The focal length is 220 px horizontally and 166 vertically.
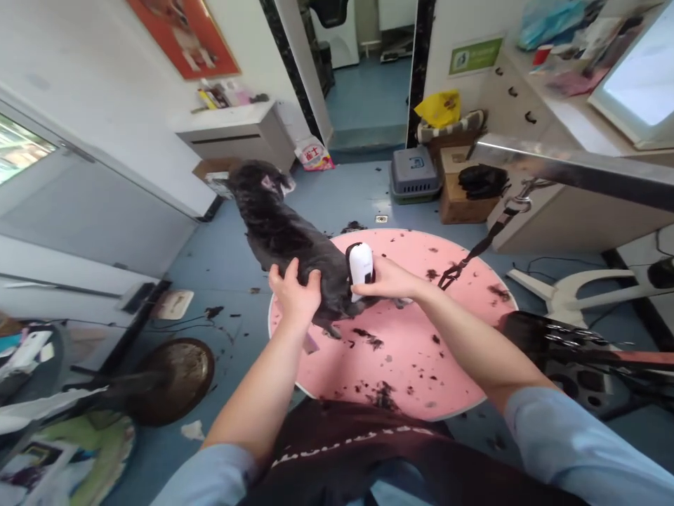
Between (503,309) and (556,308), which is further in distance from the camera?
(556,308)

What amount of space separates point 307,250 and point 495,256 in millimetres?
1501

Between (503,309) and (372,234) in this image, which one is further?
(372,234)

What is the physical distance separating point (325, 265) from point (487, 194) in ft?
4.94

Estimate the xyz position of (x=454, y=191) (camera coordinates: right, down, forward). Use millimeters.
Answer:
(774, -535, 1432)

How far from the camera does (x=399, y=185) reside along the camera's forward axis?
64.80 inches

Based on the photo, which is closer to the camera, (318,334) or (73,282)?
(318,334)

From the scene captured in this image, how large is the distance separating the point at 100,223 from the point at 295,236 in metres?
2.14

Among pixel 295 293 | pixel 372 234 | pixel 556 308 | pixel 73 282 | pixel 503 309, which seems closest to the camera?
pixel 295 293

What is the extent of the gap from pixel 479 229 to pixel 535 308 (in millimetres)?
784

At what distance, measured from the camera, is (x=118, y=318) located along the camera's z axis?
180.6 cm

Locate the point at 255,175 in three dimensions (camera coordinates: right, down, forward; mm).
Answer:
(-177, -222, 494)

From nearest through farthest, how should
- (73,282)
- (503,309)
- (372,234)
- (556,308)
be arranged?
(503,309) < (372,234) < (556,308) < (73,282)

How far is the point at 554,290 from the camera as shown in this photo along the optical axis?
1.16m

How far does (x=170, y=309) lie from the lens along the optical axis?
6.434 feet

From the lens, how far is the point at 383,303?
0.66m

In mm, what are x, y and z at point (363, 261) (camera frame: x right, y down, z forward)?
(38, 17, 313)

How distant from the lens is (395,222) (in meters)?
1.80

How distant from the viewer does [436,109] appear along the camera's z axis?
1637mm

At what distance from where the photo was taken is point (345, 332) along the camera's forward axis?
63.6 cm

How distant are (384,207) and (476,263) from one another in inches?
52.12

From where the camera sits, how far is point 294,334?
1.143 ft

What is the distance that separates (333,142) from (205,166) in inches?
50.01
